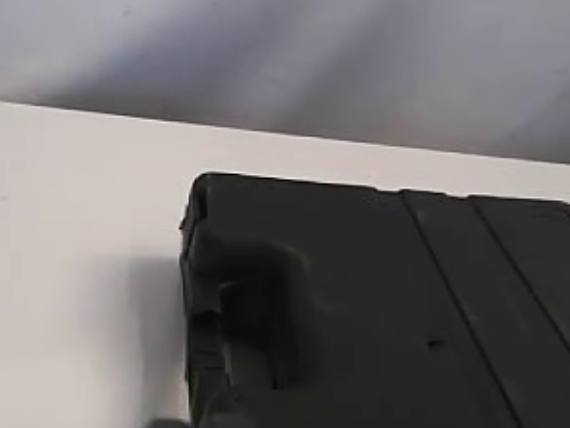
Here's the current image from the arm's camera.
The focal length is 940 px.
the spot at pixel x=4, y=193 vs the spot at pixel x=89, y=81, which is further away The spot at pixel x=89, y=81.
I'm trying to figure out if the spot at pixel x=114, y=64 or the spot at pixel x=83, y=309 is closer to the camera. Which? The spot at pixel x=83, y=309.
I'd like to know how much farther the spot at pixel x=176, y=172 is than the spot at pixel x=420, y=388 from where the camera is. Roughly 27.2 centimetres.
Say the depth of the spot at pixel x=224, y=311. Roughly 40.9 centimetres.
distance the spot at pixel x=176, y=172 and the spot at pixel x=224, y=311 Roughly 22.3 centimetres.
